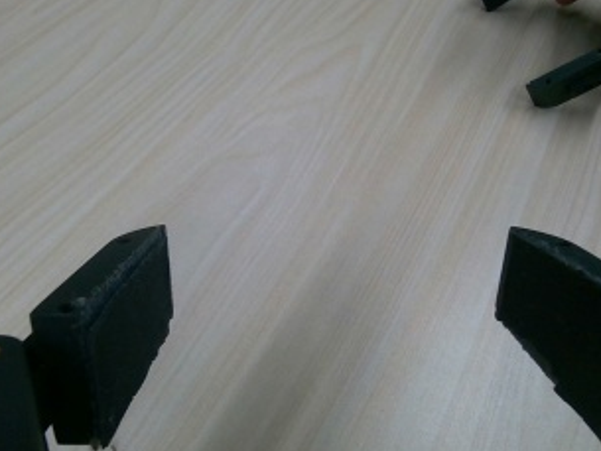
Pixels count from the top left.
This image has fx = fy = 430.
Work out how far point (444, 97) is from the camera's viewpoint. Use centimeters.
About 26.4 cm

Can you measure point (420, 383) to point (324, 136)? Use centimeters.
About 13.6 cm

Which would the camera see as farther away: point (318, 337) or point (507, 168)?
Point (507, 168)

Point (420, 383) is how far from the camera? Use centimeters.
About 18.2 cm

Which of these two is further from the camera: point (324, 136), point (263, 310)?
Point (324, 136)

